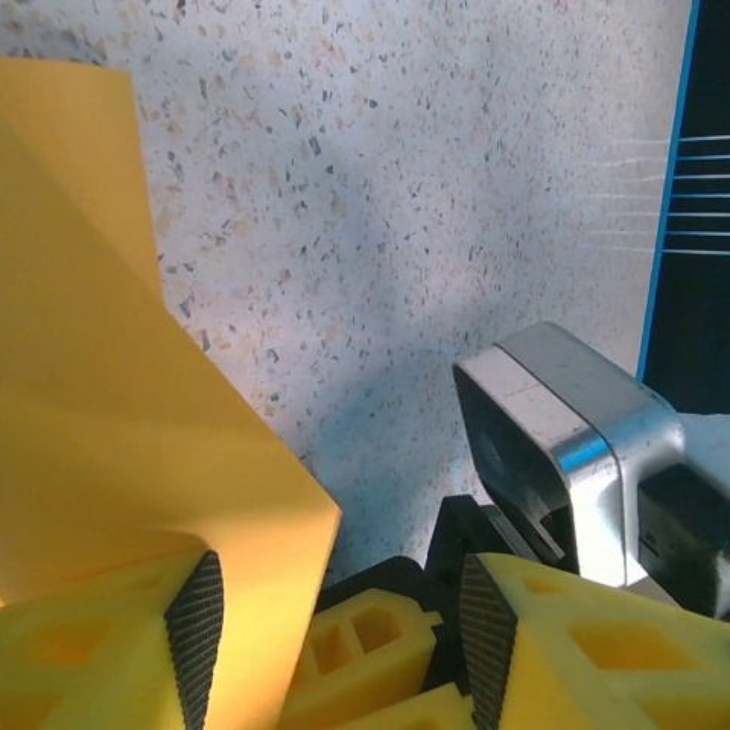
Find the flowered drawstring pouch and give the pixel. Not in this picture
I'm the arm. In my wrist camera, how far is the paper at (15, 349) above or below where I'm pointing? 4.0cm up
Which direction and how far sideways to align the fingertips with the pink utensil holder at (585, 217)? No pink utensil holder in this image
